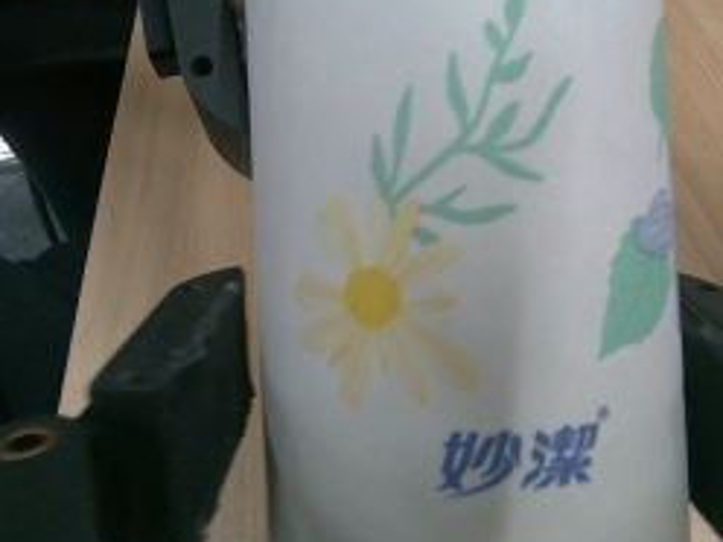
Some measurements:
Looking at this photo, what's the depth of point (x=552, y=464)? roughly 6.5cm
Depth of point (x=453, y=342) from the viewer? roughly 6.5cm
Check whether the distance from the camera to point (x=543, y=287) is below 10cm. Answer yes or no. yes
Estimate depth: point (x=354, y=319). roughly 6.8cm
